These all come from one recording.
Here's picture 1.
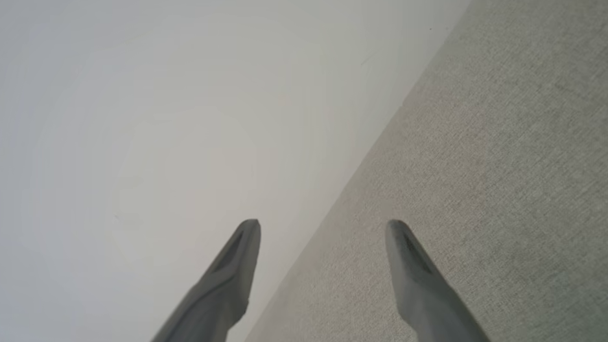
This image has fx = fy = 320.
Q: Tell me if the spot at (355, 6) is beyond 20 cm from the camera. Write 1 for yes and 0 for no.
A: 1
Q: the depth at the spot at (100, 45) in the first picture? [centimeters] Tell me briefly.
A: It's 47.1 cm away.
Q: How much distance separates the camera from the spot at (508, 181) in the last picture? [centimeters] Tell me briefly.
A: It's about 17.5 cm away.
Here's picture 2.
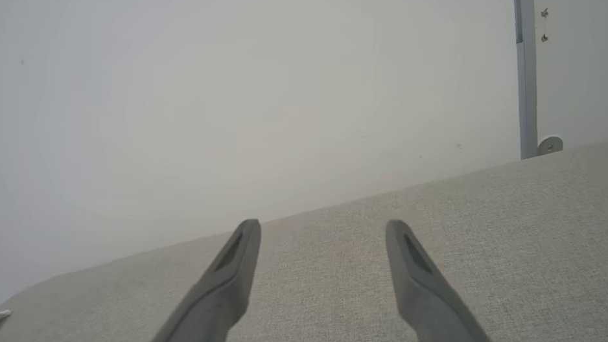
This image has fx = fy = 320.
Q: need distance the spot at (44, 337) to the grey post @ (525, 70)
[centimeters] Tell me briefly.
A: Just about 73.6 cm.
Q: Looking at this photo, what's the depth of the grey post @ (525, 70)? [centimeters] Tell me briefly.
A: Its depth is about 45.6 cm.
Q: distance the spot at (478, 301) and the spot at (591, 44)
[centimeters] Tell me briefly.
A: It comes to 46.5 cm.
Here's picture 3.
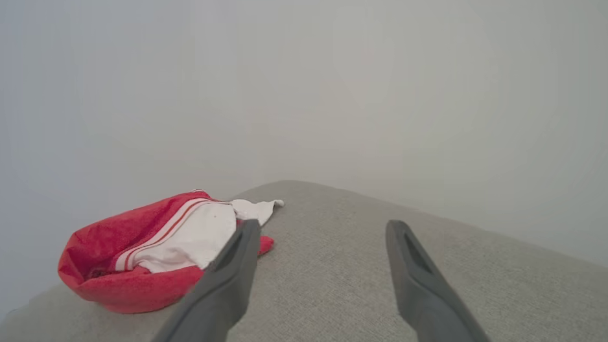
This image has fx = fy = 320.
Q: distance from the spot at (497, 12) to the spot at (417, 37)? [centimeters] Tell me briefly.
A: I get 10.0 cm.
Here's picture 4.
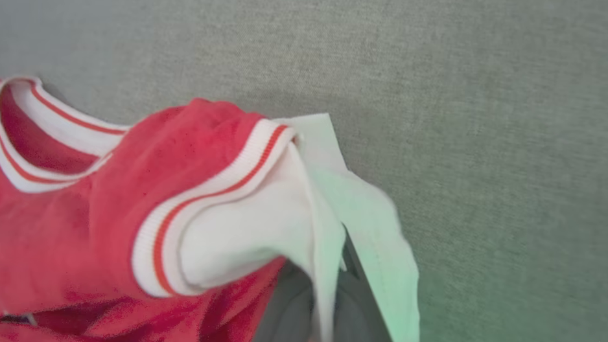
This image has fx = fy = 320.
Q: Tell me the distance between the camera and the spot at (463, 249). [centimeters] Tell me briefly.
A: 13.5 cm or so.
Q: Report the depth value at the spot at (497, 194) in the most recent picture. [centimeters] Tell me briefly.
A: Close to 13.5 cm.
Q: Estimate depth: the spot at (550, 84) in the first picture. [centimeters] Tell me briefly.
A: I'd say 17.1 cm.
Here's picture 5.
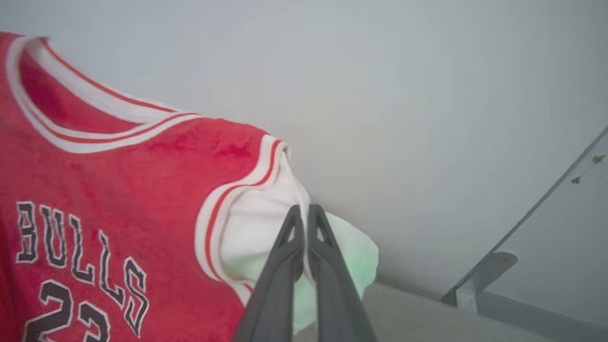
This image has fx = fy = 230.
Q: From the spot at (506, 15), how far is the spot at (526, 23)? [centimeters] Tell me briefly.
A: roughly 1.7 cm
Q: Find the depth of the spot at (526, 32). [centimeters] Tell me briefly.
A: It's roughly 18.6 cm from the lens.
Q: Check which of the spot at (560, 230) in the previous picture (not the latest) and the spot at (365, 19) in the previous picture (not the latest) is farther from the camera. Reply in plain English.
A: Probably the spot at (365, 19) in the previous picture (not the latest).
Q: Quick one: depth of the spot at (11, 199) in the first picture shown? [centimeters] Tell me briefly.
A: 61.6 cm or so.
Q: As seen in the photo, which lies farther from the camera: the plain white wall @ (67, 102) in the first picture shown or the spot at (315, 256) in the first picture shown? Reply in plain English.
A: The plain white wall @ (67, 102) in the first picture shown, by depth.
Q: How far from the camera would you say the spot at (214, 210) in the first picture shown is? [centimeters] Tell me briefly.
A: It's 61.7 cm away.
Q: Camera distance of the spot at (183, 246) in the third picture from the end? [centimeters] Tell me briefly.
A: Estimated at 35.0 cm.
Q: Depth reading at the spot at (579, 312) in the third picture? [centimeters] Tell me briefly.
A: Roughly 23.1 cm from the viewpoint.
